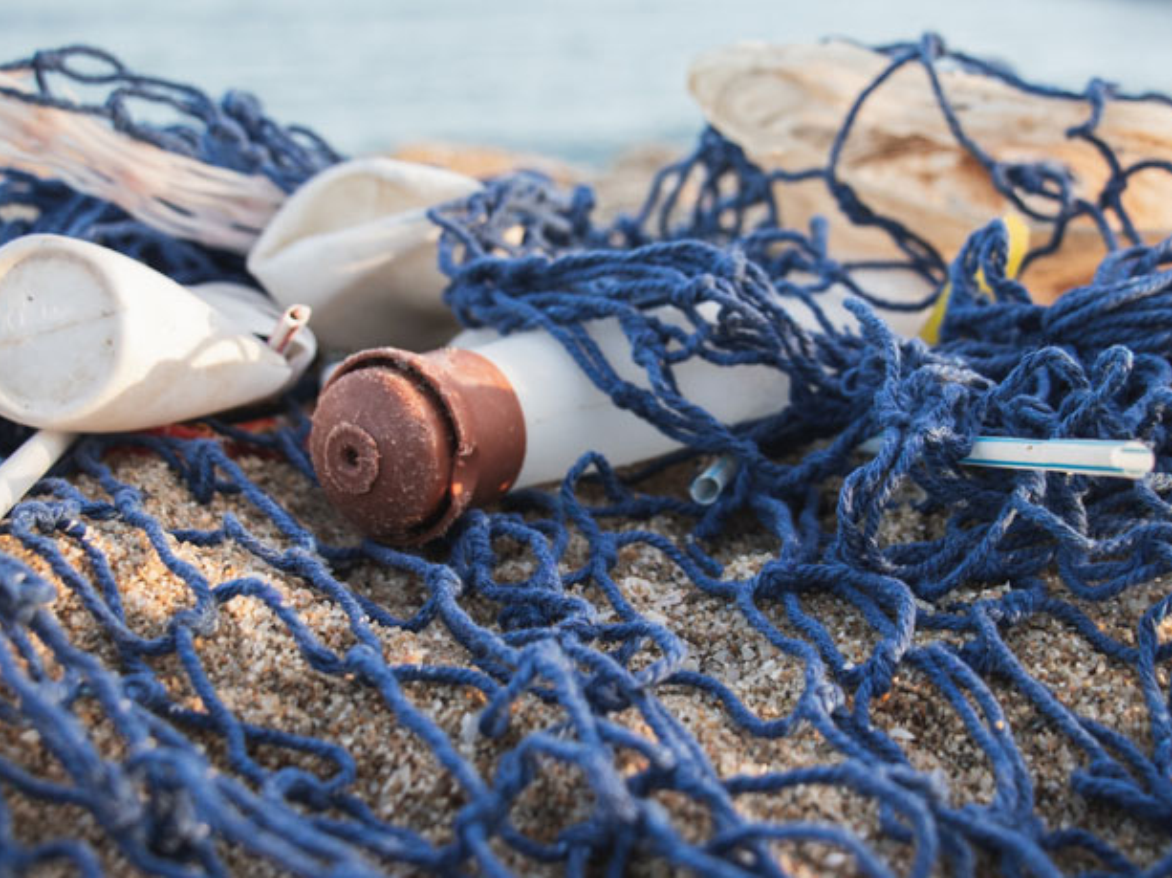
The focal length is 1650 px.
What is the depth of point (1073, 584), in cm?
30.0
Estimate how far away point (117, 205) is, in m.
0.39
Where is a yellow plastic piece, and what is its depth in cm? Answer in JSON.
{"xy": [1012, 268], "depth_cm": 37.6}
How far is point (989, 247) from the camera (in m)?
0.36
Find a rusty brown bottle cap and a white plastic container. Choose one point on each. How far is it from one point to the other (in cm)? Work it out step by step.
Rusty brown bottle cap: pixel (415, 440), depth ≈ 31.1 cm
White plastic container: pixel (700, 381), depth ≈ 35.3 cm
Offset in the image plane ≈ 5.8 cm
Depth offset = 35.3 − 31.1 = 4.2 cm
Straight-line distance = √(offset in the image plane² + depth offset²) = √(5.8² + 4.2²) = 7.2 cm
